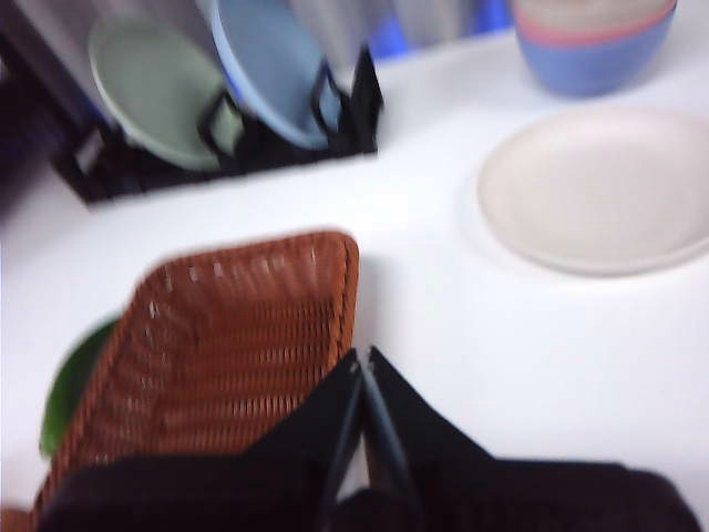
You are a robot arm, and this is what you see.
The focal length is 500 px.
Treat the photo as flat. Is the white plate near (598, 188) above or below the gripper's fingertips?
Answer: Above
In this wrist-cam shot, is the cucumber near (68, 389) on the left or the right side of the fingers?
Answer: Left
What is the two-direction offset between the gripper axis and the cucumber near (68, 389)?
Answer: 22.1 cm to the left, then 15.2 cm down
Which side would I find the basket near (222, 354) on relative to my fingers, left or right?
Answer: Left
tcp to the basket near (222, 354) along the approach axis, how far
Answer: 25.0 cm
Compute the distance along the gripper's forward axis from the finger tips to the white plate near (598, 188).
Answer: 31.5 cm
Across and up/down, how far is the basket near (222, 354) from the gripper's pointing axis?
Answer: 11.8 cm to the left, then 15.0 cm down
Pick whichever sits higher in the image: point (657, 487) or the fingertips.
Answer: The fingertips
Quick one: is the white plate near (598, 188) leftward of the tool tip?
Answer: No
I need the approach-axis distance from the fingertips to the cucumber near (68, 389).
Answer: 20.3 cm
